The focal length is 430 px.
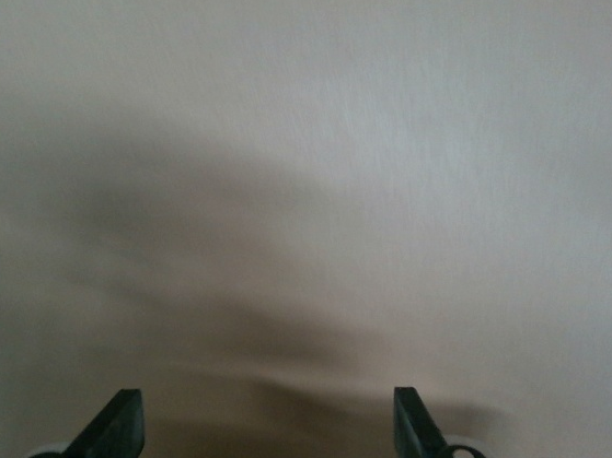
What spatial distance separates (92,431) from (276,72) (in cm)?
14.7

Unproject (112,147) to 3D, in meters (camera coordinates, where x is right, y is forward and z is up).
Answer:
(-0.085, 0.183, 0.036)

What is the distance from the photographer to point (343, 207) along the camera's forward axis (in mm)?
194

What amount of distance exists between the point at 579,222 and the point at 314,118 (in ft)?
0.442

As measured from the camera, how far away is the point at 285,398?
21.2cm

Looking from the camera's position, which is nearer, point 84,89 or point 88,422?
point 84,89

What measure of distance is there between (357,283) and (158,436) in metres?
0.129

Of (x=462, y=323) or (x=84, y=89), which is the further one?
(x=462, y=323)

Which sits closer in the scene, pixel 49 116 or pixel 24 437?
pixel 49 116

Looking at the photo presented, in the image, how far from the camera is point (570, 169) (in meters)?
0.197

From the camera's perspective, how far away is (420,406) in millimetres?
131

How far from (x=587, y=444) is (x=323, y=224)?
19.0 centimetres

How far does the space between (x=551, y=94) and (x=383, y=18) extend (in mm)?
82

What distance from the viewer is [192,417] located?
211 mm

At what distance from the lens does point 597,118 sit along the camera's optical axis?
19.2 cm

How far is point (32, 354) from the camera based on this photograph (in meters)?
0.200

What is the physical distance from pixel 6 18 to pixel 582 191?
262 mm

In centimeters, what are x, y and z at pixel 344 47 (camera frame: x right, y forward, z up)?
(1.6, 18.0, 7.7)

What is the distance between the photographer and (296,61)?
0.591 feet

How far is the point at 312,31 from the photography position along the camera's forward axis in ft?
0.585

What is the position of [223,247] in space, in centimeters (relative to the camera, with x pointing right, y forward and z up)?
(-3.8, 19.5, -0.9)
